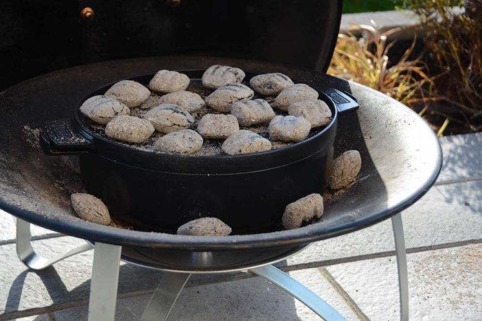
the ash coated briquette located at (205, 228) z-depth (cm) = 88.2
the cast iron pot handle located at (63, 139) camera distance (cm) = 92.3
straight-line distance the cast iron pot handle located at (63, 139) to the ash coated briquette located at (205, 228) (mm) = 190
